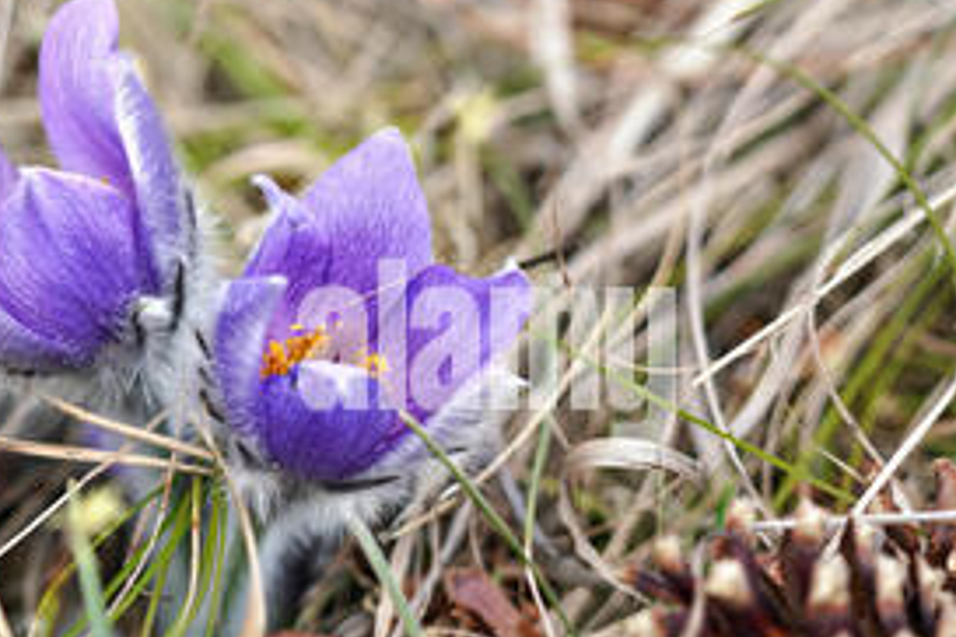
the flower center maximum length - 1.7 cm
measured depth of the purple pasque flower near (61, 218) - 26.8 cm
